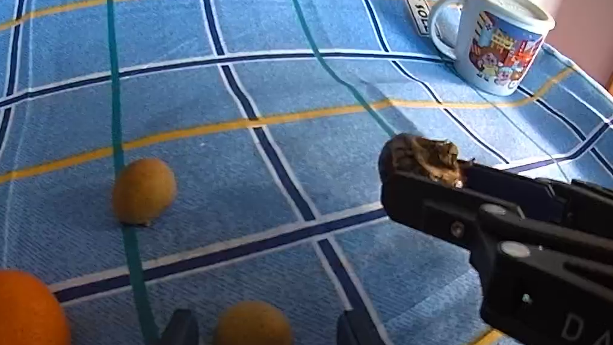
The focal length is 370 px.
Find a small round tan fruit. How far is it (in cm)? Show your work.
Pixel: (252, 337)
Edge pixels: (213, 342), (293, 342)
Apparent span = 293 - 213 = 80 px
Real span ~ 2.4 cm
Depth = focal length * real span / apparent span = 370 * 2.4 / 80 = 11.1 cm
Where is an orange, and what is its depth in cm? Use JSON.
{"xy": [5, 326], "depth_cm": 8.2}
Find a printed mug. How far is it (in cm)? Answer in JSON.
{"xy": [503, 30], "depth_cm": 23.7}
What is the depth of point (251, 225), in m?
0.156
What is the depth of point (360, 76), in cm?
25.7
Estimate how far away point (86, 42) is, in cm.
21.8
